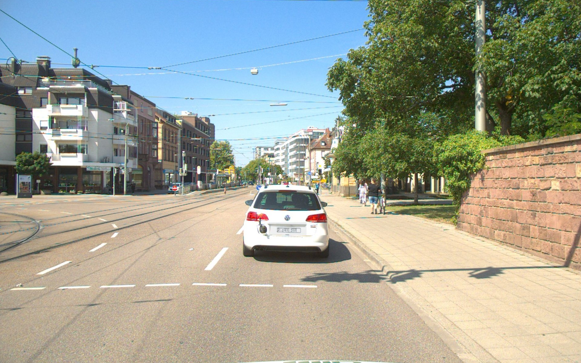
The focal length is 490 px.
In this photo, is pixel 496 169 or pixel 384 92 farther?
pixel 384 92

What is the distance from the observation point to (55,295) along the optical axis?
673cm

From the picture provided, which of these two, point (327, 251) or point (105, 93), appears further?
point (105, 93)

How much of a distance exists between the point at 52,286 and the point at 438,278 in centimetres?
588

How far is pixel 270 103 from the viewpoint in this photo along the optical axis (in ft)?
160

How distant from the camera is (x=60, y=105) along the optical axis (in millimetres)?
58950

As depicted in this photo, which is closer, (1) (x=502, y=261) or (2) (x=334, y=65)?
(1) (x=502, y=261)

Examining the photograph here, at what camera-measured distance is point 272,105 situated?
48611mm

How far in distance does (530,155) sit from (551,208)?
1207mm

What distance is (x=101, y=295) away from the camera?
6718mm

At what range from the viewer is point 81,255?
10482 millimetres

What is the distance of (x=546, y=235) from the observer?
9.03 m

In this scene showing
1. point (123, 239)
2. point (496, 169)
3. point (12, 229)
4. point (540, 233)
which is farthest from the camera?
point (12, 229)

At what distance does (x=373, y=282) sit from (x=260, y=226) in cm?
245

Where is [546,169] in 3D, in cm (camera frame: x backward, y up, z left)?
(-900, 21, -470)

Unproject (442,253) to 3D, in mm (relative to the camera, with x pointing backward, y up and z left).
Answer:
(-9629, -1350, -2970)

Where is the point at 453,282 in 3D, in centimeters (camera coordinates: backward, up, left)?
(-733, -144, -242)

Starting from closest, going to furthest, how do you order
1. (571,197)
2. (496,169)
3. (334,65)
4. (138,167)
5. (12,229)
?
(571,197) < (496,169) < (12,229) < (334,65) < (138,167)

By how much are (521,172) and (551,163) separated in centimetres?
116

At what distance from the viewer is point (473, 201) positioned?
12.6 meters

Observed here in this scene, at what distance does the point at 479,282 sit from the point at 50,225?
16.2m

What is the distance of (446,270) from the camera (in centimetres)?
812

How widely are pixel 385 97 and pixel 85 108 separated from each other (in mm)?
49304
